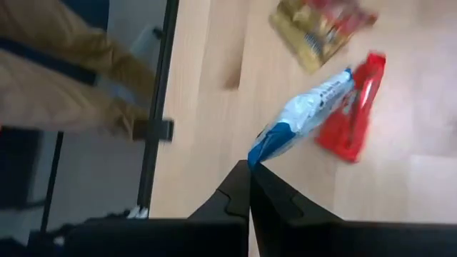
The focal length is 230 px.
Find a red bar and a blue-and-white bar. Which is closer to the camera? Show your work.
Red bar: pixel (357, 115), depth ≈ 16.8 cm
Blue-and-white bar: pixel (307, 115), depth ≈ 9.7 cm
Depths: 9.7 < 16.8
Answer: blue-and-white bar
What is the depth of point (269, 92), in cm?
21.1
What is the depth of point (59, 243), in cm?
34.5
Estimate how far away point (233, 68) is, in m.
0.229
